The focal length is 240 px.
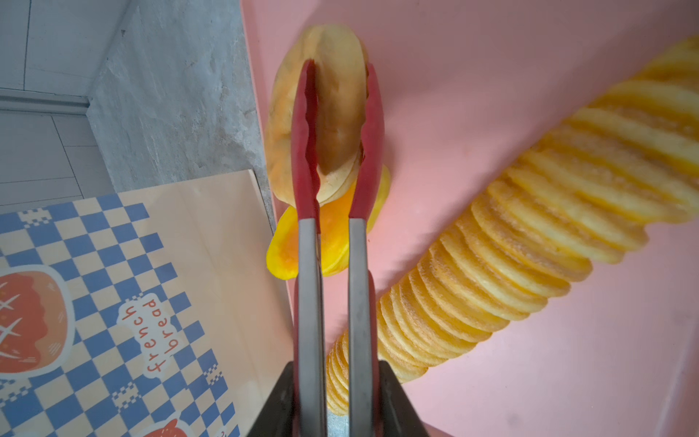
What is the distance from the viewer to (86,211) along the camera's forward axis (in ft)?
0.554

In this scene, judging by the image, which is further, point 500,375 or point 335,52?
point 500,375

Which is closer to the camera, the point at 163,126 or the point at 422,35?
the point at 422,35

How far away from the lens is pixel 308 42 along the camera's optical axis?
0.126m

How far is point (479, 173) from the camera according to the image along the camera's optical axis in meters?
0.143

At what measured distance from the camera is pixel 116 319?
6.54 inches

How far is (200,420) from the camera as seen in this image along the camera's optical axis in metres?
0.187

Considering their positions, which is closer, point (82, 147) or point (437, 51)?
point (437, 51)

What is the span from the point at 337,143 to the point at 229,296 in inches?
7.03

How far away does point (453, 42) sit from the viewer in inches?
5.25

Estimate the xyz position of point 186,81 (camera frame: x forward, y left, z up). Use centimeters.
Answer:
(28.5, 17.6, 16.4)

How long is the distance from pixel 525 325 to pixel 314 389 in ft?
0.486

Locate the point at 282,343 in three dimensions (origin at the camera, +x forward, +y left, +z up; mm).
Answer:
(271, 62, -115)

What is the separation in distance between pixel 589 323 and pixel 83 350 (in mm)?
298

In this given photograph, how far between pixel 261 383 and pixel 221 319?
0.242ft

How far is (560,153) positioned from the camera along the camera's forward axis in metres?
0.105

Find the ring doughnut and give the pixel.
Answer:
[333,113]

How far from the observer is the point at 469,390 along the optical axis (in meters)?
0.187
